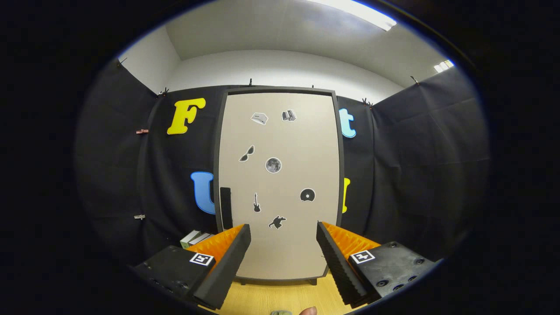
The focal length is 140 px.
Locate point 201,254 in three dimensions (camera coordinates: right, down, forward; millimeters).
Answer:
(-58, 74, 67)

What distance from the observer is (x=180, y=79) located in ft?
3.35

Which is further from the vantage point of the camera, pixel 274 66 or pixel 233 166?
pixel 274 66

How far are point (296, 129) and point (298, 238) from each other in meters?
0.37

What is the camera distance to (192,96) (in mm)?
888

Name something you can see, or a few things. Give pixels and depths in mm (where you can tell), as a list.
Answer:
- pale wooden bench [271,299]
- dark vertical handle [225,208]: 371 mm
- beige door [302,148]: 399 mm
- cabinet [280,183]: 388 mm

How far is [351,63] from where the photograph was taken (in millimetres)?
1306

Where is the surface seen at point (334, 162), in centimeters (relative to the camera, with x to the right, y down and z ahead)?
(14.9, -0.4, 39.9)

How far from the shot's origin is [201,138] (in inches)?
34.43

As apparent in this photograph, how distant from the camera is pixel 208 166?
0.86 meters

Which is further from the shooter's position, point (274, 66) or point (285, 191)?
point (274, 66)

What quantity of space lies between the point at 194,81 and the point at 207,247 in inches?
66.11

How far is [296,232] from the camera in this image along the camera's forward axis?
376 mm

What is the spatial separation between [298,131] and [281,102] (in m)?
0.12

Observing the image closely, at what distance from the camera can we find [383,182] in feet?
2.77

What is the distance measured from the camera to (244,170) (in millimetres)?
387

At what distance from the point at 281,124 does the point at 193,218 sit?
95.8 centimetres

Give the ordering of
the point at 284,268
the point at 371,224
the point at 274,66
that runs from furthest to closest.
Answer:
the point at 274,66, the point at 371,224, the point at 284,268
